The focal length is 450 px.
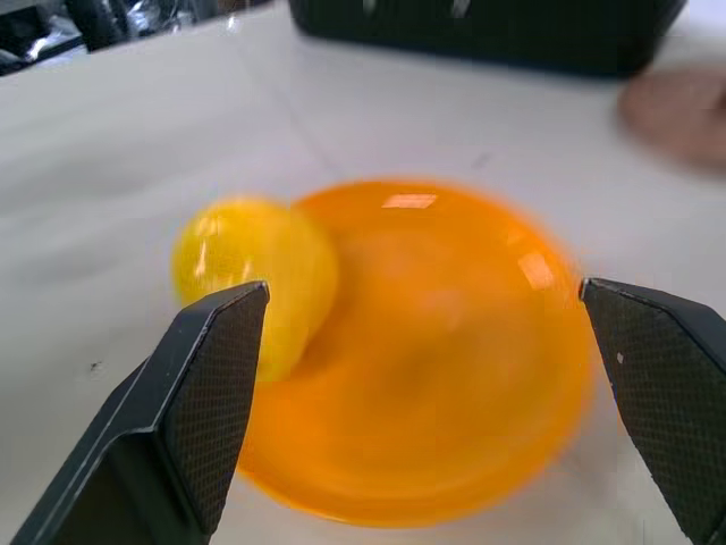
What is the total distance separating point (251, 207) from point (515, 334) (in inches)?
5.66

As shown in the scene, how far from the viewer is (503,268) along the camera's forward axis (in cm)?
25.0

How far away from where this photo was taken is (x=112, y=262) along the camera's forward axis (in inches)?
11.21

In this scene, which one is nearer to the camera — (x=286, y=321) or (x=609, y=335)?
(x=609, y=335)

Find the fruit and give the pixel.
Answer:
(256,274)

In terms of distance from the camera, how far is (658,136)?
33.3 cm

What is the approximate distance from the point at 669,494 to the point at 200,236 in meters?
0.185

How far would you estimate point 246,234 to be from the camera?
0.650 feet

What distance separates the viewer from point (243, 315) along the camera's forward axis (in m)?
0.087

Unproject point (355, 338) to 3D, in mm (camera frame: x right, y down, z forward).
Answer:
(-1, 34, 231)

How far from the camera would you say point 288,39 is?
510mm

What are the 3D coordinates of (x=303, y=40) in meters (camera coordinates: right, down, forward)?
(-0.061, -0.263, 0.505)

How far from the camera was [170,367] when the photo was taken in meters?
0.065

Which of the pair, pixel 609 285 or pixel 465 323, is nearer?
pixel 609 285

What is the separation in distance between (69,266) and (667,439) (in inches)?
12.58

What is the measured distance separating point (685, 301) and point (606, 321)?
0.059 feet

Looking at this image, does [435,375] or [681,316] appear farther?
[435,375]

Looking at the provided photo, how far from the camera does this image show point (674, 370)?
7.2 cm
